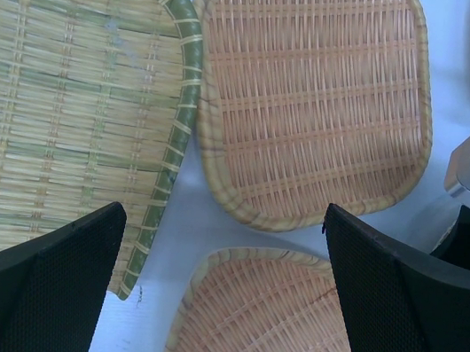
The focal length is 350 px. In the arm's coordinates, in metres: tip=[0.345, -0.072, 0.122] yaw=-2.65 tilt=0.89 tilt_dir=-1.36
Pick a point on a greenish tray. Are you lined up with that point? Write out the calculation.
Greenish tray: at (50, 105)
Going straight down, the gripper lands at: (180, 187)
Error right in the image ≈ -0.083 m
Error up in the image ≈ 0.053 m
Image right, in the arm's axes = (cos(yaw), sin(yaw)) = (cos(-2.65), sin(-2.65)) = (-0.882, -0.472)
Image up, in the arm's axes = (-sin(yaw), cos(yaw)) = (0.472, -0.882)
Move = error right × image right + error up × image up = -0.083 × (-0.882, -0.472) + 0.053 × (0.472, -0.882) = (0.098, -0.008) m
Goal = tip + move = (0.345, -0.072) + (0.098, -0.008) = (0.443, -0.080) m
Length of the move = √(0.098² + (-0.008)²) = 0.098 m
Lined up (within 0.02 m)? 0.098 ≥ 0.02, so no
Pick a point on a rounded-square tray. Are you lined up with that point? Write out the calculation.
Rounded-square tray: at (312, 88)
Going straight down, the gripper lands at: (180, 187)
Error right in the image ≈ 0.100 m
Error up in the image ≈ 0.076 m
Image right, in the arm's axes = (cos(yaw), sin(yaw)) = (cos(-2.65), sin(-2.65)) = (-0.882, -0.472)
Image up, in the arm's axes = (-sin(yaw), cos(yaw)) = (0.472, -0.882)
Move = error right × image right + error up × image up = 0.100 × (-0.882, -0.472) + 0.076 × (0.472, -0.882) = (-0.052, -0.114) m
Goal = tip + move = (0.345, -0.072) + (-0.052, -0.114) = (0.293, -0.186) m
Length of the move = √((-0.052)² + (-0.114)²) = 0.125 m
Lined up (within 0.02 m)? 0.125 ≥ 0.02, so no
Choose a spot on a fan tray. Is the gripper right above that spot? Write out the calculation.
Fan tray: at (254, 327)
Going straight down, the gripper lands at: (180, 187)
Error right in the image ≈ 0.057 m
Error up in the image ≈ -0.111 m
Image right, in the arm's axes = (cos(yaw), sin(yaw)) = (cos(-2.65), sin(-2.65)) = (-0.882, -0.472)
Image up, in the arm's axes = (-sin(yaw), cos(yaw)) = (0.472, -0.882)
Move = error right × image right + error up × image up = 0.057 × (-0.882, -0.472) + (-0.111) × (0.472, -0.882) = (-0.103, 0.071) m
Goal = tip + move = (0.345, -0.072) + (-0.103, 0.071) = (0.242, -0.001) m
Length of the move = √((-0.103)² + 0.071²) = 0.125 m
Lined up (within 0.02 m)? 0.125 ≥ 0.02, so no
